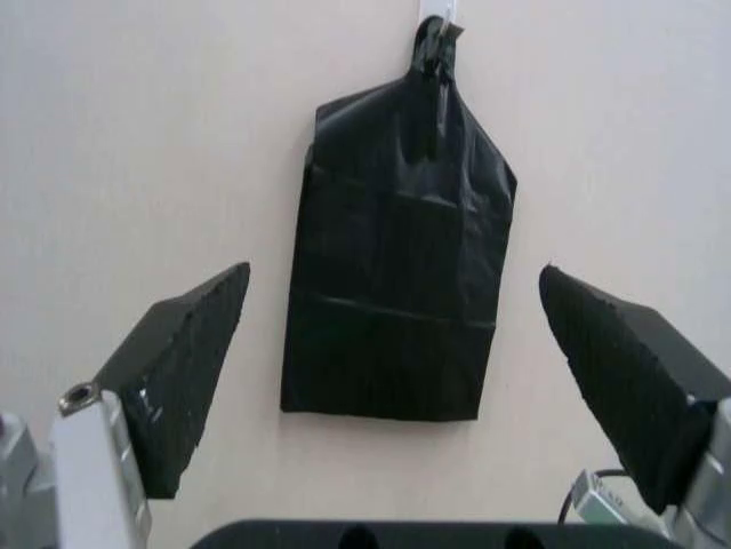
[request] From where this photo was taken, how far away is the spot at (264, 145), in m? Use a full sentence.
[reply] The depth of the spot at (264, 145) is 0.474 m.
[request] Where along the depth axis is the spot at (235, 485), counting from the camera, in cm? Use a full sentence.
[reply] In camera coordinates, the spot at (235, 485) has a depth of 52.6 cm.
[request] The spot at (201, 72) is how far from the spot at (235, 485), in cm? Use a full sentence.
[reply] The estimated distance from the spot at (201, 72) to the spot at (235, 485) is 41.6 cm.
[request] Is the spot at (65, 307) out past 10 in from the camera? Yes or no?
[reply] Yes.
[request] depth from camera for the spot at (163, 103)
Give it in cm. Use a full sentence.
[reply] The camera is separated from the spot at (163, 103) by 44.0 cm.
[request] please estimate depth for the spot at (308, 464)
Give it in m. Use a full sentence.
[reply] The spot at (308, 464) sits 0.549 m from the camera.
